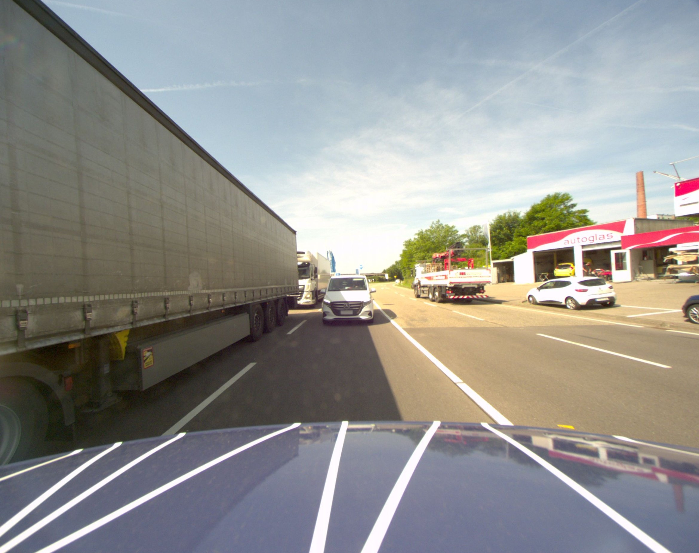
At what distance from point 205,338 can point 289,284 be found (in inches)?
253

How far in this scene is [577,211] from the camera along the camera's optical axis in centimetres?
3403

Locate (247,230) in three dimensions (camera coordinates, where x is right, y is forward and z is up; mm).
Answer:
(-2592, 6838, 1149)

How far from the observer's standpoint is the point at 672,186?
12.7 meters

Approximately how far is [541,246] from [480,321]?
2198cm

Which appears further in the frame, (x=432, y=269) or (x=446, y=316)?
(x=432, y=269)

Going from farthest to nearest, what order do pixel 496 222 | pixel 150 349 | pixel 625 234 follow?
pixel 496 222 → pixel 625 234 → pixel 150 349

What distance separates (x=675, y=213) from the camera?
12.7m

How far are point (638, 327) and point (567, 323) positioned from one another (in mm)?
1730

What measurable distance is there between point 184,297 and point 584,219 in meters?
43.3

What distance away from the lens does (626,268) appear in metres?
20.3

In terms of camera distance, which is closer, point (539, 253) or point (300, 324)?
point (300, 324)

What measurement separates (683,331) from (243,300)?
458 inches

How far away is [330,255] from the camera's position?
69.3 metres

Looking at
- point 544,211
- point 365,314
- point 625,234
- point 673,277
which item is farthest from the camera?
point 544,211

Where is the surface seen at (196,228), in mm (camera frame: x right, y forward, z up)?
(-2562, 4514, 791)

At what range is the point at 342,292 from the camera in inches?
417

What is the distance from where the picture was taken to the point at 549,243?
26.7m

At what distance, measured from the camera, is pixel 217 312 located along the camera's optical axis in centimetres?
510

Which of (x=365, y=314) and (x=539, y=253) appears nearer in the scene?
(x=365, y=314)

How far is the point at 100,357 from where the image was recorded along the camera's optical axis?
3050 mm

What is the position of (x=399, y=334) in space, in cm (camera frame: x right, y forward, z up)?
(150, 832, -179)

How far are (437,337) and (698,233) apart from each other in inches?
853
